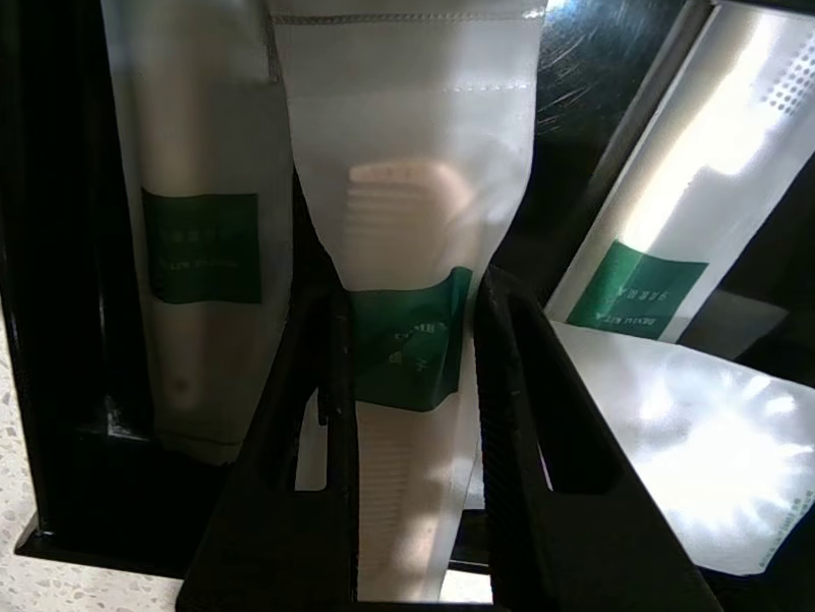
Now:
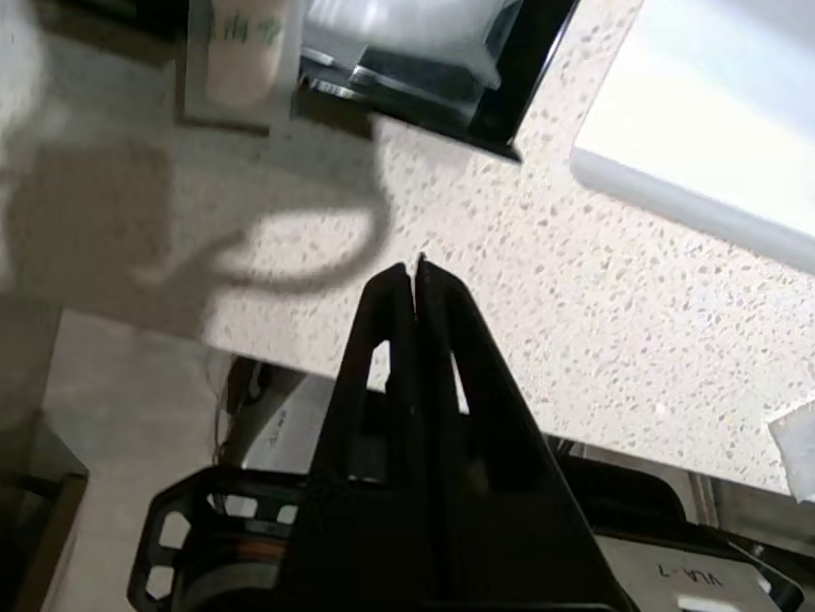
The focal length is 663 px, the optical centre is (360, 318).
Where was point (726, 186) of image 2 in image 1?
out of view
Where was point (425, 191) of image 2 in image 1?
hidden
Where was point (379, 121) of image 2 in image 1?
hidden
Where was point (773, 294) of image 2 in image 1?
out of view
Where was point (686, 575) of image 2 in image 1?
out of view
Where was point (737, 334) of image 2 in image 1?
out of view
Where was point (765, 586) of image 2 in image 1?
out of view
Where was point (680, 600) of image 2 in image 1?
out of view
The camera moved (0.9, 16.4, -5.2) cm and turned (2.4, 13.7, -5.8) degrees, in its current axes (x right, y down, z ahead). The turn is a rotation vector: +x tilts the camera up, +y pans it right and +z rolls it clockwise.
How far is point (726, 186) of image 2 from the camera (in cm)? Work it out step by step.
In image 1: out of view, so can't triangulate
Estimated depth ≈ 45.8 cm
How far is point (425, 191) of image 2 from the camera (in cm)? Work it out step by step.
In image 1: hidden, so can't triangulate
Estimated depth ≈ 29.4 cm
